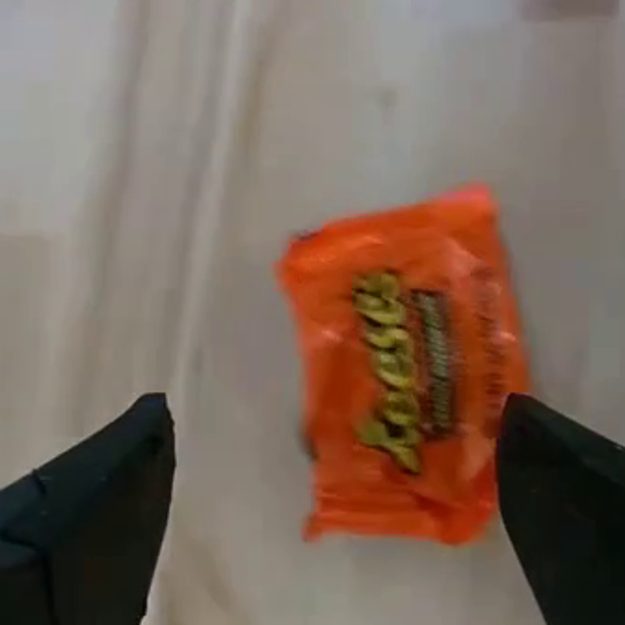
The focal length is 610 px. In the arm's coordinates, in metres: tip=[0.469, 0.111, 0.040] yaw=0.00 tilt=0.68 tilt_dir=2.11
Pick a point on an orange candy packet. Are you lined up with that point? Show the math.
Orange candy packet: pixel (410, 374)
Spot straight below the gripper: (367, 432)
Gap right in the picture ≈ 0.009 m
Gap up in the picture ≈ 0.012 m
Picture right, in the arm's axes = (cos(yaw), sin(yaw)) = (cos(0.00), sin(0.00)) = (1.000, 0.000)
Picture up, in the arm's axes = (-sin(yaw), cos(yaw)) = (0.000, 1.000)
Move = gap right * picture right + gap up * picture up = 0.009 * (1.000, 0.000) + 0.012 * (0.000, 1.000) = (0.009, 0.012) m
Goal = tip + move = (0.469, 0.111) + (0.009, 0.012) = (0.478, 0.123) m
Length of the move = sqrt(0.009^2 + 0.012^2) = 0.015 m
Lined up (within 0.02 m)? 0.015 < 0.02, so yes
